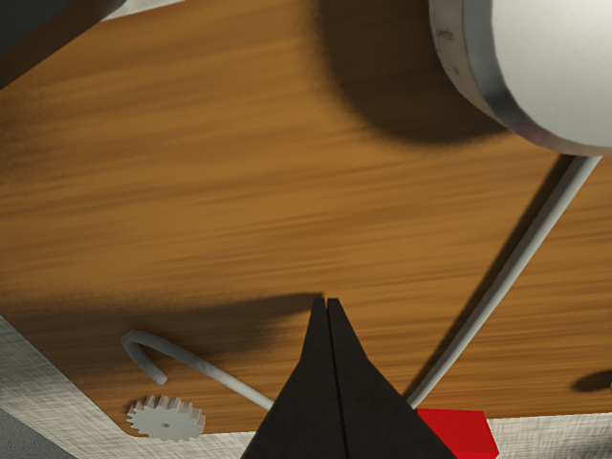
<question>please estimate depth for the block located at (462, 432)
In m, please. Leave out the unit.</question>
<answer>0.205</answer>
<question>depth from camera for the gear located at (166, 418)
In m, please. Leave out the unit.</question>
<answer>0.223</answer>
<question>Please tell me the depth of pixel (94, 375) as seen from the camera. In m, please. Leave out the unit.</question>
<answer>0.209</answer>
<question>Work out how far pixel (181, 346) is from the camera's viewpoint. In m, please. Leave out the unit.</question>
<answer>0.188</answer>
<question>What's nearer the camera in this picture, pixel (209, 434) or pixel (515, 269)?</question>
<answer>pixel (515, 269)</answer>
<question>Tell me: pixel (229, 283) or pixel (416, 354), which is nearer the camera?</question>
<answer>pixel (229, 283)</answer>
<question>Range to pixel (16, 238) (m)? Leave out the unit.</question>
<answer>0.147</answer>
<question>how far the gear located at (166, 418) from the block located at (462, 432)
In m, please. Leave out the unit.</question>
<answer>0.192</answer>
